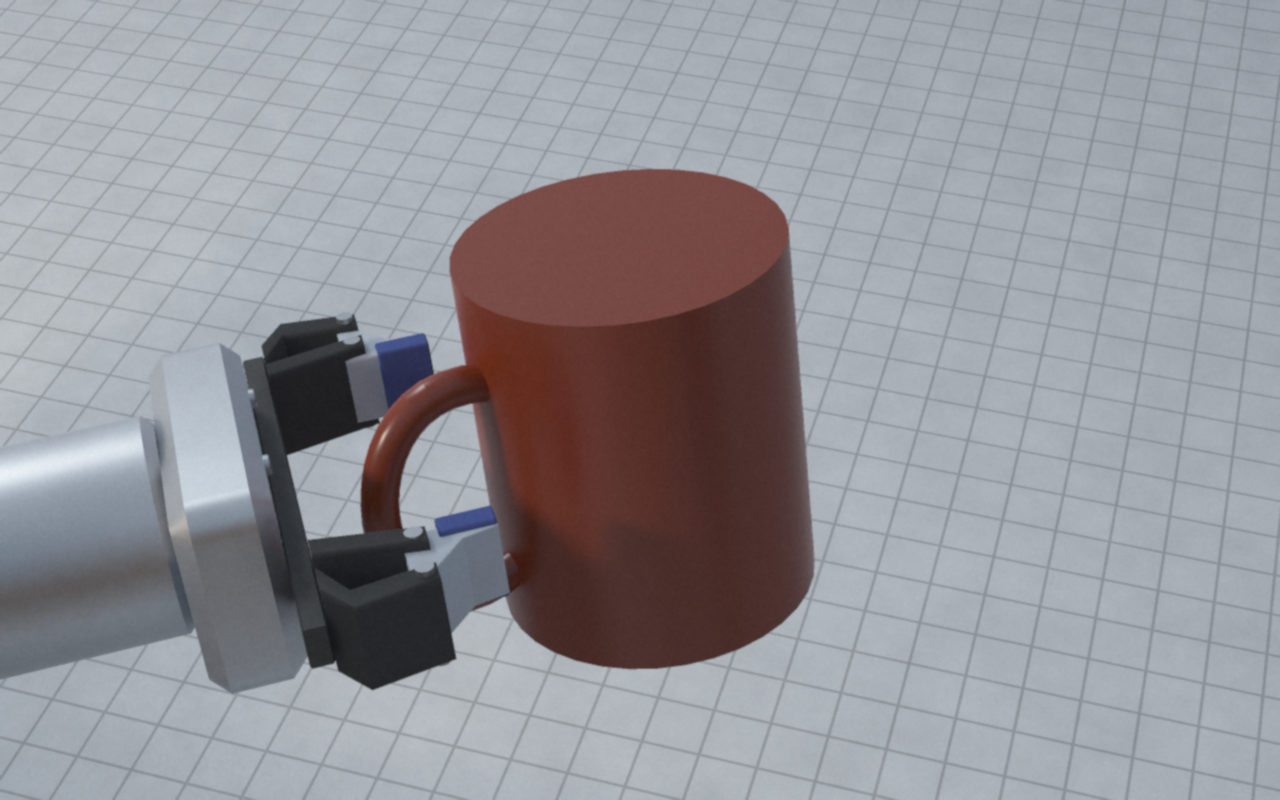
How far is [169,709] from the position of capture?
5.873ft

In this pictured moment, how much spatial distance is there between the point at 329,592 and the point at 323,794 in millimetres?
1288

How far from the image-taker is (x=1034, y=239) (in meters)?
2.28

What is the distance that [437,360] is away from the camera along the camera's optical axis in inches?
83.86

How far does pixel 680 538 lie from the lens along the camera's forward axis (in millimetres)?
524

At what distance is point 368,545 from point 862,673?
1.37 m

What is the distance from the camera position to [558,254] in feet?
1.73

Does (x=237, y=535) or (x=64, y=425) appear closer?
(x=237, y=535)

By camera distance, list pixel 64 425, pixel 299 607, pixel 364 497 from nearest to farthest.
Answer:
1. pixel 299 607
2. pixel 364 497
3. pixel 64 425

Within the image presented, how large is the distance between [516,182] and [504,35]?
1.009ft

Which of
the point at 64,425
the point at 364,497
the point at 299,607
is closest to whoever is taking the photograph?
the point at 299,607

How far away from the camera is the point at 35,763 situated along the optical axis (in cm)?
174.7

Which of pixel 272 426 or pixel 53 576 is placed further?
pixel 272 426

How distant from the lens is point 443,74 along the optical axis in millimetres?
2522

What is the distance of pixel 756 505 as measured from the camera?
53.1cm

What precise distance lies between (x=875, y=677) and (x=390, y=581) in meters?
1.38

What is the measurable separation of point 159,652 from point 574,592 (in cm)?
137.1

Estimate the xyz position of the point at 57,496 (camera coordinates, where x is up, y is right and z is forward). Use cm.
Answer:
(-2.3, -13.9, 50.5)

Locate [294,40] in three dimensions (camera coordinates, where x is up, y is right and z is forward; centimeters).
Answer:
(43.8, -42.1, 257.8)

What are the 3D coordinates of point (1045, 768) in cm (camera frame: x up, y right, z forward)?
(-30.4, 33.4, 174.4)

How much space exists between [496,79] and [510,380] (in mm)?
2042

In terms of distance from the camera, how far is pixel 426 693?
1803 mm
